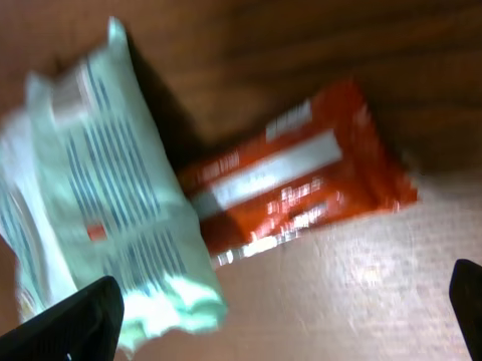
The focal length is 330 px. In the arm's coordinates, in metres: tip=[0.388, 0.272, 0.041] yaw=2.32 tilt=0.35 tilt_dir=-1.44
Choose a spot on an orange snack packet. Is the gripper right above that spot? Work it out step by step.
Orange snack packet: at (312, 174)
Where the gripper would land: (310, 234)
Error right in the image ≈ 0.005 m
Error up in the image ≈ 0.031 m
Image right, in the arm's axes = (cos(yaw), sin(yaw)) = (cos(2.32), sin(2.32)) = (-0.681, 0.732)
Image up, in the arm's axes = (-sin(yaw), cos(yaw)) = (-0.732, -0.681)
Move = error right * image right + error up * image up = 0.005 * (-0.681, 0.732) + 0.031 * (-0.732, -0.681) = (-0.026, -0.017) m
Target = tip + move = (0.388, 0.272) + (-0.026, -0.017) = (0.362, 0.255) m
Distance to move = sqrt((-0.026)^2 + (-0.017)^2) = 0.031 m
Lined up (within 0.02 m)? 0.031 >= 0.02, so no
